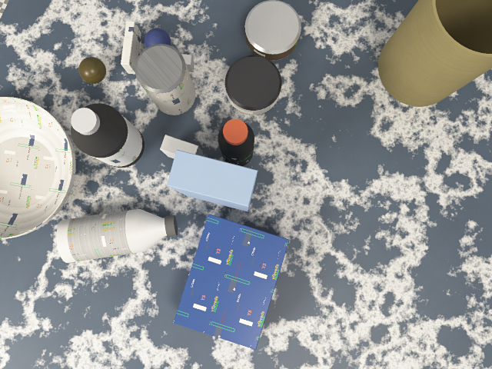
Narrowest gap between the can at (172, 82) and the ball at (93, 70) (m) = 0.074
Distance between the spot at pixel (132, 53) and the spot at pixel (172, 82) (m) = 0.139
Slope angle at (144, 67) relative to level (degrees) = 0
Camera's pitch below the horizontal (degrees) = 85
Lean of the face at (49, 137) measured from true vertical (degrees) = 62
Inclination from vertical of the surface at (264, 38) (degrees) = 90
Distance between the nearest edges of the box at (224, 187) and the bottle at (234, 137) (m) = 0.019
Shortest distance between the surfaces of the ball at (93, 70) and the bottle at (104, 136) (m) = 0.065
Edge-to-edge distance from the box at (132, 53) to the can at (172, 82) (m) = 0.036
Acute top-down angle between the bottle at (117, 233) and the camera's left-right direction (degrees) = 8
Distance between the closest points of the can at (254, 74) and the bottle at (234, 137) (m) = 0.035
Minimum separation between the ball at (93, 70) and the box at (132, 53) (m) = 0.029
